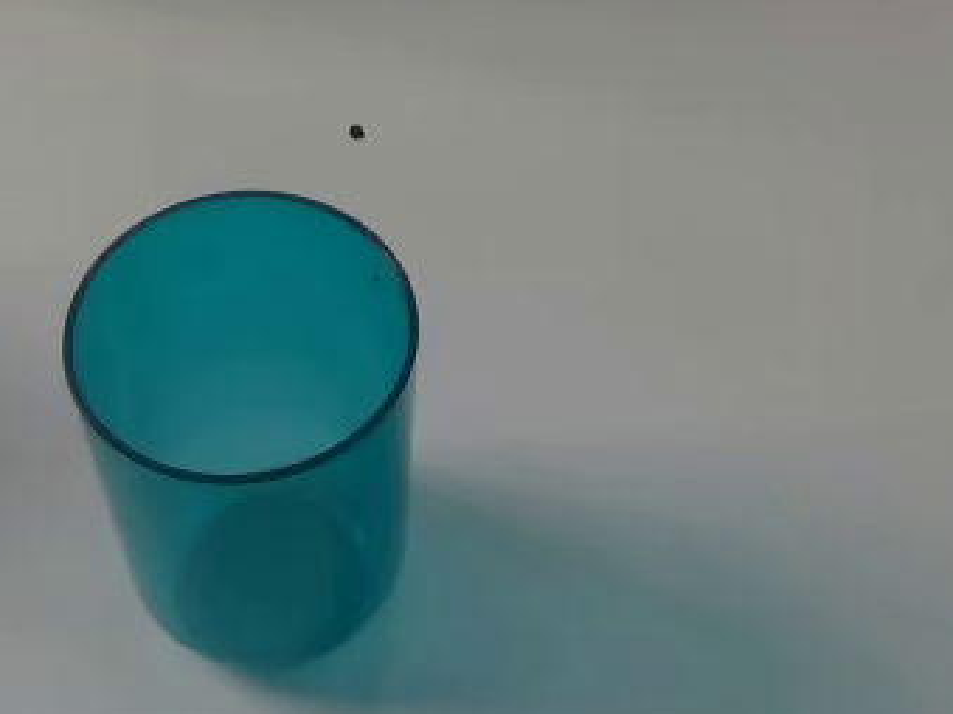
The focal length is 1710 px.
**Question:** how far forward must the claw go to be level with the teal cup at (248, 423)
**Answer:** 0.252 m.

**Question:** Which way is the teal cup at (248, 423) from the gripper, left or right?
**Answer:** Left.

